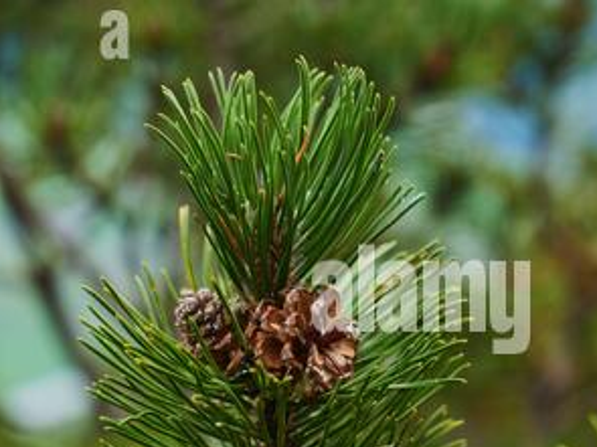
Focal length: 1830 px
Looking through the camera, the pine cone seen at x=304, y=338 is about 632 mm away.
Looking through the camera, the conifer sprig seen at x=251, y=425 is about 638 mm away.
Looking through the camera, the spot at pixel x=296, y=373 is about 639 mm away.
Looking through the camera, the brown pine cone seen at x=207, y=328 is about 642 mm away.
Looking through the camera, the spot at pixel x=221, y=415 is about 635 mm away.
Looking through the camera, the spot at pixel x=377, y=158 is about 634 mm away.
